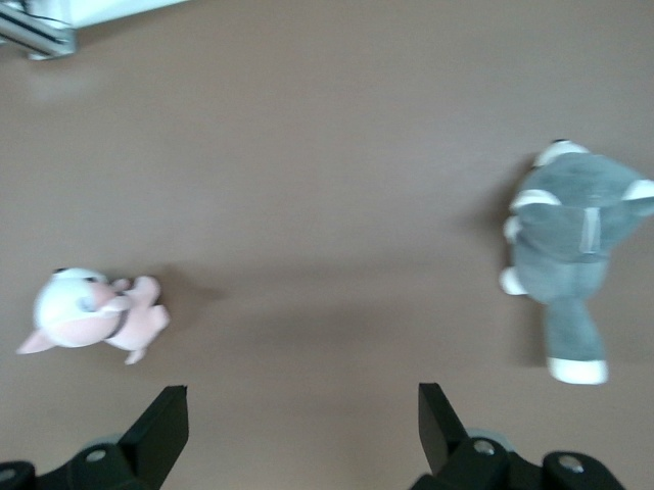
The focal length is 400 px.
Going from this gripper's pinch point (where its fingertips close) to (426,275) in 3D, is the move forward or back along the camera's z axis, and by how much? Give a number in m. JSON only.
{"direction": "forward", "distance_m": 0.410}

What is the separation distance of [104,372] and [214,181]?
420 mm

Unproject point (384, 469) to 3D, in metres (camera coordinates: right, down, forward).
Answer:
(0.087, 0.351, 0.619)

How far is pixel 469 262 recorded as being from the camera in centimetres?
55.8

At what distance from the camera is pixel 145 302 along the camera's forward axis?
0.644 meters

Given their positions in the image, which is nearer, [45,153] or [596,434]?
[596,434]

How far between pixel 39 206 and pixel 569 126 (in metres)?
0.879

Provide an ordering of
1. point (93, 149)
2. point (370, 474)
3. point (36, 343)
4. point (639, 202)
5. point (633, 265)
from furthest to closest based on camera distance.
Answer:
point (93, 149), point (370, 474), point (36, 343), point (633, 265), point (639, 202)

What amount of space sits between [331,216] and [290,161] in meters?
0.105

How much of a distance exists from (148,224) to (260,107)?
27.6 centimetres

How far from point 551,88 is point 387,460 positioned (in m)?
0.588

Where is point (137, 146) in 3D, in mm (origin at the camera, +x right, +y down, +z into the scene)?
(-324, -169, 663)

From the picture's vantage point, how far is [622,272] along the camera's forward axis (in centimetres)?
51.5

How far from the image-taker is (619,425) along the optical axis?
1.754 ft

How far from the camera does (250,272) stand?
638 mm

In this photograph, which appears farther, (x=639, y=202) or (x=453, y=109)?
(x=453, y=109)

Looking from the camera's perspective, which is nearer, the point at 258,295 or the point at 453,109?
the point at 453,109

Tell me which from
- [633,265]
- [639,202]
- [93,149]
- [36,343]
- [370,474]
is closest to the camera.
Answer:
[639,202]

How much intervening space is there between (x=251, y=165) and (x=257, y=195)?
47mm

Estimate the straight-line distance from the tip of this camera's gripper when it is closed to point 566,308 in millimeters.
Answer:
405

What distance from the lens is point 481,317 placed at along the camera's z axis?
56.2cm

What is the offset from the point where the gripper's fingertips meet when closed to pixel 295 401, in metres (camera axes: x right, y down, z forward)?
(-0.044, 0.193, 0.478)

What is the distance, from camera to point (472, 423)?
0.580 m

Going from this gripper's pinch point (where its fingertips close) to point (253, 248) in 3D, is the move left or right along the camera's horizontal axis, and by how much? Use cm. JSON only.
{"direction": "left", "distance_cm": 11.0}

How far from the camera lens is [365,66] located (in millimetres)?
565

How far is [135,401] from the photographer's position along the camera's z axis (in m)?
0.717

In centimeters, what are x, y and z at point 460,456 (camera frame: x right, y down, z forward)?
(3.4, 5.5, 10.2)
